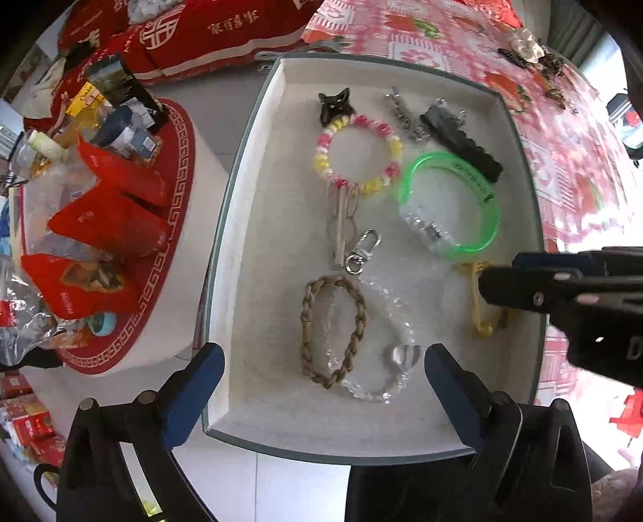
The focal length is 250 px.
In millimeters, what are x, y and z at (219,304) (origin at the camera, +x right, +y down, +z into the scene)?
(-59, 17, 131)

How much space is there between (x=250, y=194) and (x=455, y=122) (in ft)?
0.604

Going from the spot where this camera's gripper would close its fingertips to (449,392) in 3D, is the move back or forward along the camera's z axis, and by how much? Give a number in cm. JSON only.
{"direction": "back", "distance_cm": 5.0}

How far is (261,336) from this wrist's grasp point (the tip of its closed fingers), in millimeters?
44

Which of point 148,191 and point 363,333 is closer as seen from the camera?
point 363,333

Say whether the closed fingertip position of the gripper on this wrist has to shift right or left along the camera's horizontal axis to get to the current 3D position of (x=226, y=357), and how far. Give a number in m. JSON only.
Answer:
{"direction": "left", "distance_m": 0.061}

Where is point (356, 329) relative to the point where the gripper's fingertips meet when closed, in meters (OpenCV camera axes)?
(0.019, -0.004, 0.007)

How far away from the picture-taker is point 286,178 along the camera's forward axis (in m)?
0.163

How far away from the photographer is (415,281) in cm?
14.9

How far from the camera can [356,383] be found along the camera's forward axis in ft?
0.464

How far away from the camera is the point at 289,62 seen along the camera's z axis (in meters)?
0.157

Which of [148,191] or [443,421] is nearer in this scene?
[443,421]

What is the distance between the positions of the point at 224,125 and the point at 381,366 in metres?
1.026

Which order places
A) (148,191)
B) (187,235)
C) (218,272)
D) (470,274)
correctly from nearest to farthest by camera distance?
1. (218,272)
2. (470,274)
3. (148,191)
4. (187,235)

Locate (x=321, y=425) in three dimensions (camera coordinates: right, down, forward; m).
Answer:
(-0.002, 0.097, 0.137)

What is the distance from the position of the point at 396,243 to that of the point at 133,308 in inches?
17.78

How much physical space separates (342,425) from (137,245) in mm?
390

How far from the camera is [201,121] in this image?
0.809 meters

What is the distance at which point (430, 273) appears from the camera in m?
0.150

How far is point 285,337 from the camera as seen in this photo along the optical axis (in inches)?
5.82

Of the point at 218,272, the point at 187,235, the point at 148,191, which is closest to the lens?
the point at 218,272

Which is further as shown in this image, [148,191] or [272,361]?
[148,191]

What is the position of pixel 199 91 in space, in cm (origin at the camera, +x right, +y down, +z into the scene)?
(-59.2, -86.4, 82.4)

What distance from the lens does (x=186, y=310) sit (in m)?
0.474

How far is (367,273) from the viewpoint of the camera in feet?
0.494

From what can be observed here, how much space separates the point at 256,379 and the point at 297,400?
3.0cm

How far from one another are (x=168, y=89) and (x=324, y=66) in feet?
4.327
